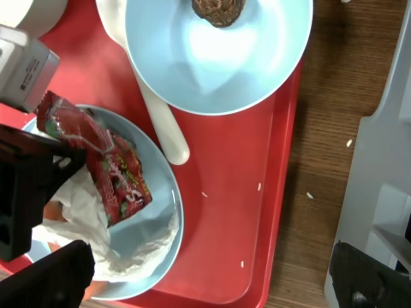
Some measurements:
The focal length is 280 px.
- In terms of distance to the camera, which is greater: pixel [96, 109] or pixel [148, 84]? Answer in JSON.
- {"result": "pixel [96, 109]"}
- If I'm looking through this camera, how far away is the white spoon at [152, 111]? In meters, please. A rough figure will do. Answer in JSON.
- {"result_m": 0.23}
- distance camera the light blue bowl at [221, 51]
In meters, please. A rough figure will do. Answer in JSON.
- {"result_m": 0.22}
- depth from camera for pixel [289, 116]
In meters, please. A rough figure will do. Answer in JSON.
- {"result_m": 0.20}
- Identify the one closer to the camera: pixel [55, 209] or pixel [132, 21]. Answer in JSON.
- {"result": "pixel [132, 21]"}
